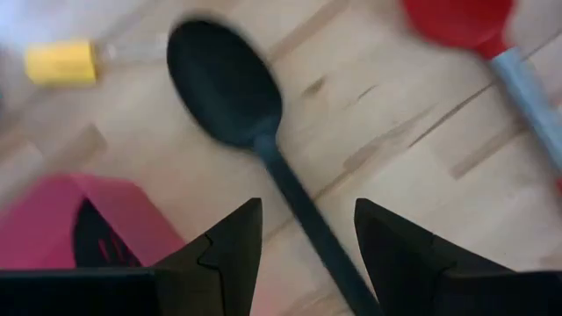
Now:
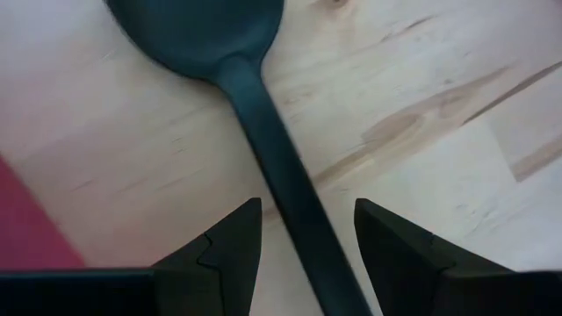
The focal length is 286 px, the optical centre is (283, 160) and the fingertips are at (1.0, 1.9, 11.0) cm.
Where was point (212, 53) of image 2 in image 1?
[247, 133]
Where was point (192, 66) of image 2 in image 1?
[237, 139]
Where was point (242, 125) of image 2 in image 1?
[271, 173]
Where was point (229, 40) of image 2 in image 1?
[255, 125]
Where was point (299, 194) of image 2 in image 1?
[305, 205]
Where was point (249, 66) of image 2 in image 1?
[269, 137]
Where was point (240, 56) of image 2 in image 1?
[262, 132]
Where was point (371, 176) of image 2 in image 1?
[354, 188]
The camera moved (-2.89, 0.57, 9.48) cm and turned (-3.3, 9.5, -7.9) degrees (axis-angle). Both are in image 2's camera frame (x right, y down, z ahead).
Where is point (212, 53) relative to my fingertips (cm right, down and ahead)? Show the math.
Match in image 1: (247, 133)
Lens distortion: small
With the camera's turn undone = (247, 133) rotated by (3.3, -9.5, 7.9) degrees = (202, 107)
Shift in y = 107 - 53 = 54 px
Pixels from centre = 107 - 160 = -53 px
Depth = (focal length × move down - pixels from centre × move ahead) / shift = (286 × 0.57 - (-53) × 9.48) / 54 = (163.02 - (-502.44)) / 54 = 665.46 / 54 = 12.3 cm
Right of the camera = (x - centre x) × depth / focal length = (212 - 283) × 12.3 / 286 = -3.1 cm
Down from the camera = (y - centre y) × depth / focal length = (53 - 160) × 12.3 / 286 = -4.6 cm
Offset = (right, down, depth) - fingertips = (-3.1, -4.6, 12.3) - (1.0, 1.9, 11.0) = (-4.1, -6.5, 1.3) cm
Would the fingertips close on that exact spot? no
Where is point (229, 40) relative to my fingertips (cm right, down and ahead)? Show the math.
Match in image 1: (255, 125)
Lens distortion: small
With the camera's turn undone = (255, 125) rotated by (3.3, -9.5, 7.9) degrees = (212, 100)
Shift in y = 100 - 40 = 60 px
Pixels from centre = 100 - 160 = -60 px
Depth = (focal length × move down - pixels from centre × move ahead) / shift = (286 × 0.57 - (-60) × 9.48) / 60 = (163.02 - (-568.8)) / 60 = 731.82 / 60 = 12.2 cm
Right of the camera = (x - centre x) × depth / focal length = (229 - 283) × 12.2 / 286 = -2.3 cm
Down from the camera = (y - centre y) × depth / focal length = (40 - 160) × 12.2 / 286 = -5.1 cm
Offset = (right, down, depth) - fingertips = (-2.3, -5.1, 12.2) - (1.0, 1.9, 11.0) = (-3.3, -7.0, 1.2) cm
Would the fingertips close on that exact spot? no
